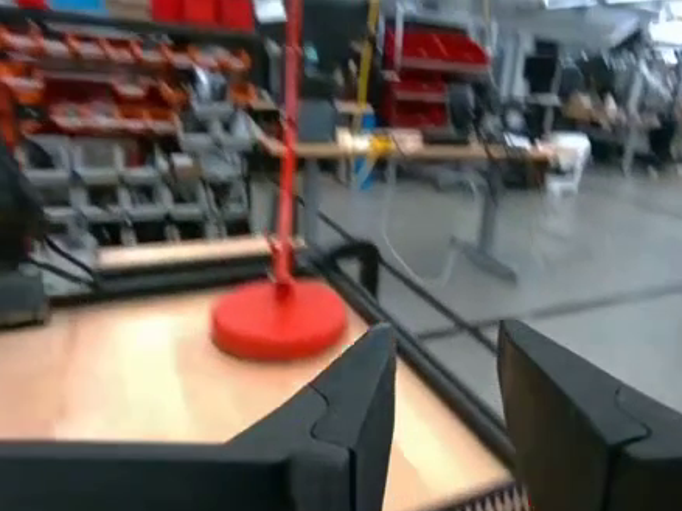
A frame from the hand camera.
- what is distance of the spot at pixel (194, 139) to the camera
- ~2.085m.
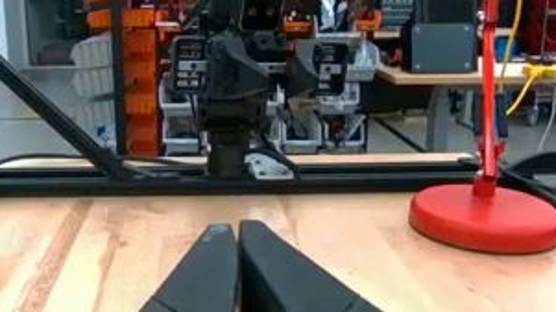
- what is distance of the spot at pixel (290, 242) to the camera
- ~0.637m.
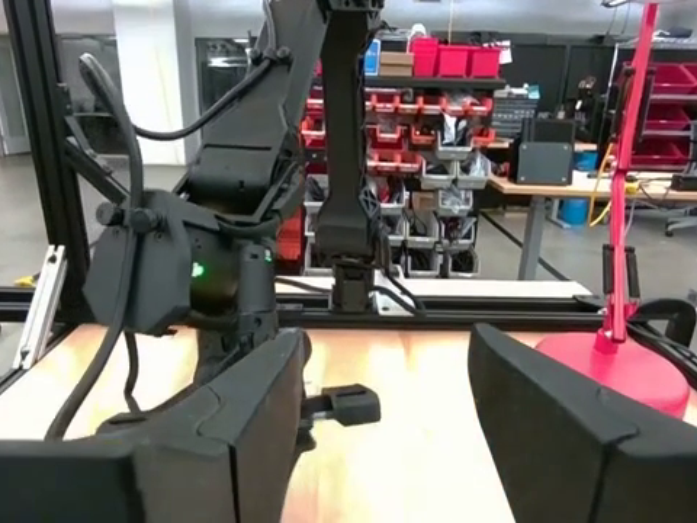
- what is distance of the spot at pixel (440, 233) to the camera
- ~2.210m.
